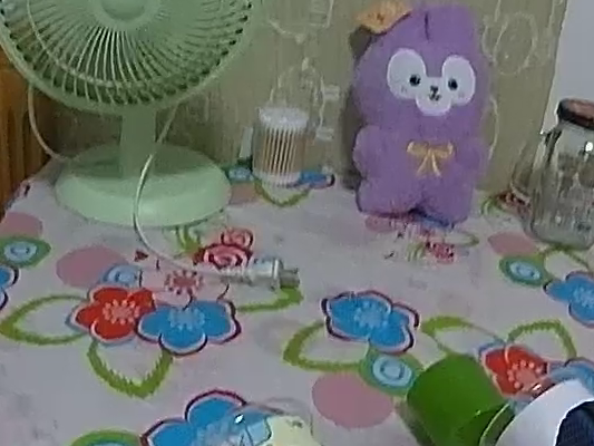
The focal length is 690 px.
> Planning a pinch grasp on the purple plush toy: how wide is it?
Just about 0.127 m.
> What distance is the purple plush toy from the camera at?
That's 0.659 m.
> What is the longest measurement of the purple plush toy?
Somewhere around 0.213 m.
